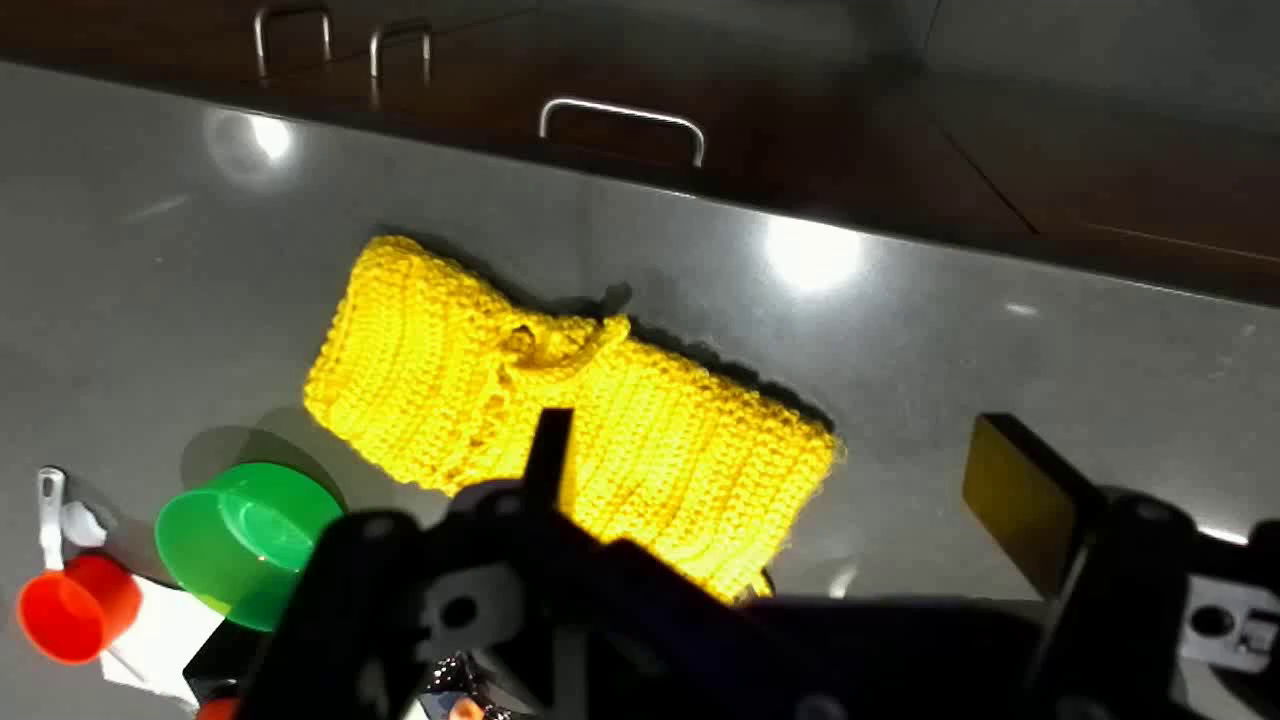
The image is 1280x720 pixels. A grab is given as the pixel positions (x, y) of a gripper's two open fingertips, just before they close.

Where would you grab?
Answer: [[227, 440], [342, 509]]

